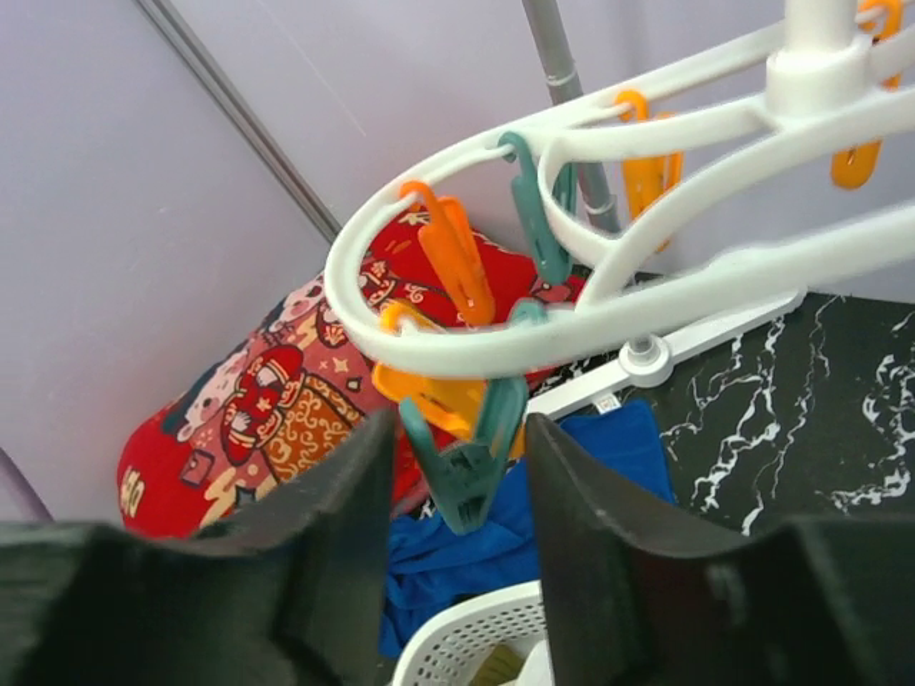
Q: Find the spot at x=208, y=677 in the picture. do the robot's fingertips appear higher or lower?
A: higher
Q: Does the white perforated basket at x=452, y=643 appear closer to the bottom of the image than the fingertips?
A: yes
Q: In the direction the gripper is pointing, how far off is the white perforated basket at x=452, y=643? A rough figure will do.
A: approximately 0.04 meters
